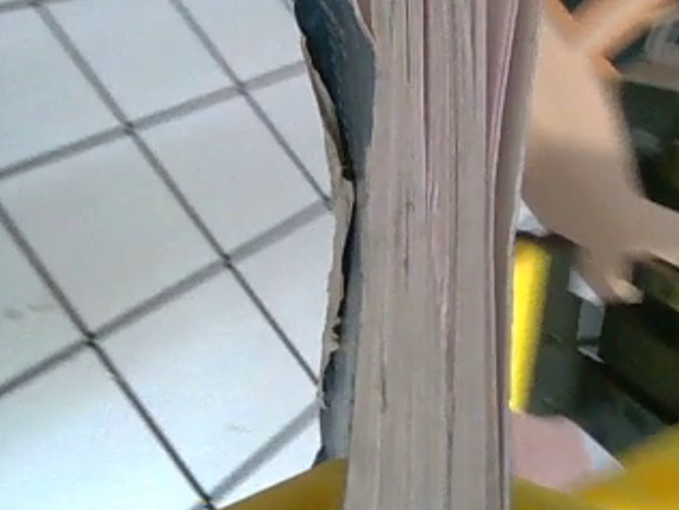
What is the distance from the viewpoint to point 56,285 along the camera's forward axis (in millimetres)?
444

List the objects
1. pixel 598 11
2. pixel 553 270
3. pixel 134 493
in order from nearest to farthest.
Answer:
pixel 553 270, pixel 134 493, pixel 598 11

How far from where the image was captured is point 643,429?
258 millimetres

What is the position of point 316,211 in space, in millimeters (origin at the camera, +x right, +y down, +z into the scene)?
(-15, -29, 572)

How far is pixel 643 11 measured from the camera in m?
0.654

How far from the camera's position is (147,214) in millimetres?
495

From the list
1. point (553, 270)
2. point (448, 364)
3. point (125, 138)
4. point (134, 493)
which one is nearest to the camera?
point (448, 364)

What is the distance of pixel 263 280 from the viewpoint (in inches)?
20.44

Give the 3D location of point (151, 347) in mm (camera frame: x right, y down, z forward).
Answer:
(-98, 48, 457)

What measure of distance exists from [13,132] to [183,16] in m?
0.169

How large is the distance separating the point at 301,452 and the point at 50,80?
258 millimetres

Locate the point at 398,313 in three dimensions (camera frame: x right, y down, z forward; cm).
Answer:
(0.6, 0.5, 7.9)

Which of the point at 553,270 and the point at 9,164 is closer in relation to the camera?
the point at 553,270

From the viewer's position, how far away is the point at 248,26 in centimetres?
62.2

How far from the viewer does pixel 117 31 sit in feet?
1.799

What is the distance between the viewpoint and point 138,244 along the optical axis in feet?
1.581

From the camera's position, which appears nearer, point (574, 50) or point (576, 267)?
point (576, 267)

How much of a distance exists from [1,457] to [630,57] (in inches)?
21.31

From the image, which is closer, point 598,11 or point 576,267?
point 576,267

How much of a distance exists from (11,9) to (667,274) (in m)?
0.418

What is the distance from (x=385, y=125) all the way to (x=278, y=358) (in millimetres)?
419

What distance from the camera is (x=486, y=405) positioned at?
0.075 metres

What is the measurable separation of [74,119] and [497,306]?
1.507ft
